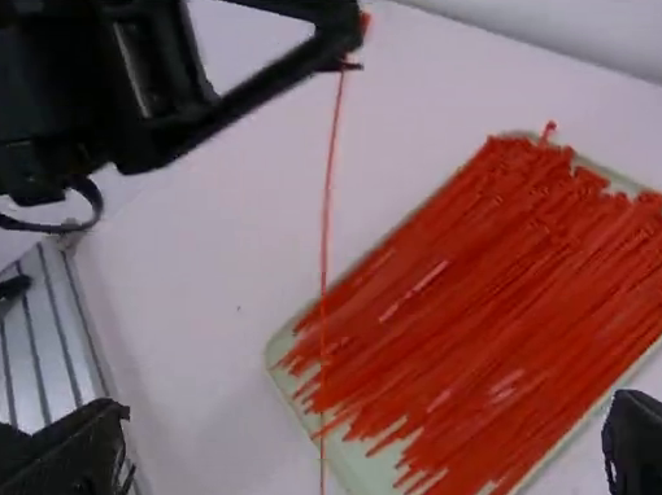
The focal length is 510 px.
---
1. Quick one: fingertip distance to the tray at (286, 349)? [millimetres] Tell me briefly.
About 438 millimetres from the tray at (286, 349).
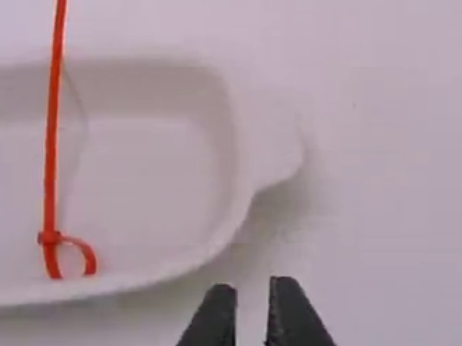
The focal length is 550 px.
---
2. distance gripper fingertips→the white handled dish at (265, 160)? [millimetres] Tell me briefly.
156 millimetres in a straight line.
